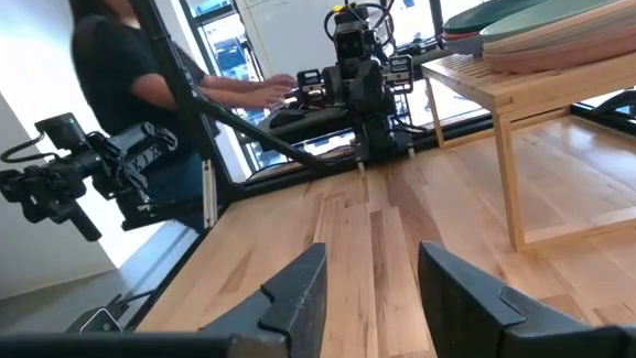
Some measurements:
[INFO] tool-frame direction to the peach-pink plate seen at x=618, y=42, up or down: up
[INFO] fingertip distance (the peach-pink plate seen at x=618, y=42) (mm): 316
